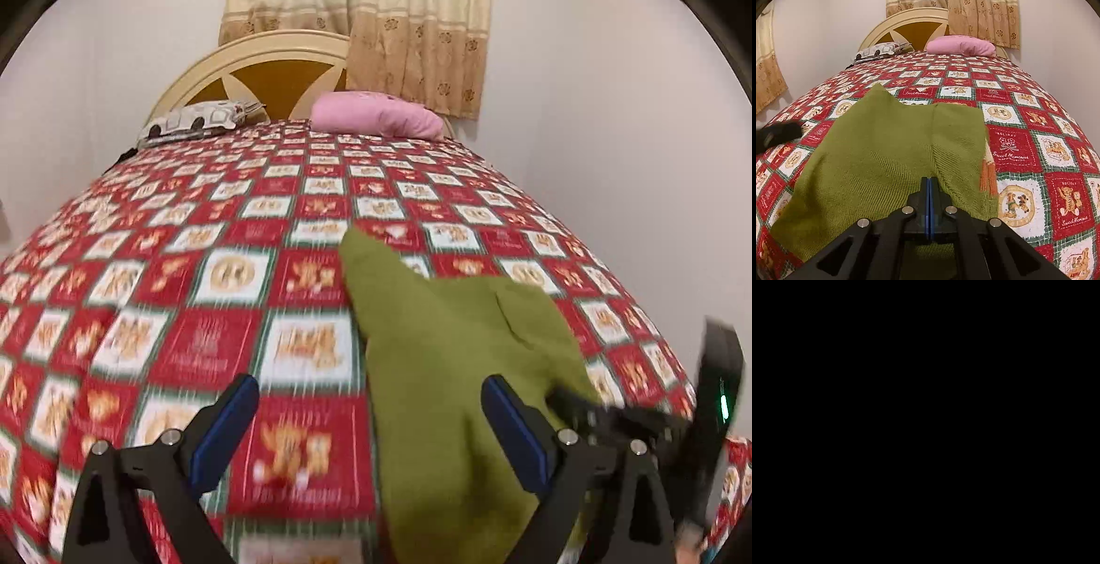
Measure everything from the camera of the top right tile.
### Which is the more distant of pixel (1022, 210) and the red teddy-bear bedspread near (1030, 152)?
Probably the red teddy-bear bedspread near (1030, 152).

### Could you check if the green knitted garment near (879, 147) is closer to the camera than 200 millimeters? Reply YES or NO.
YES

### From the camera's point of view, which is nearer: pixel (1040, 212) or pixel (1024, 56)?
Pixel (1040, 212) is closest.

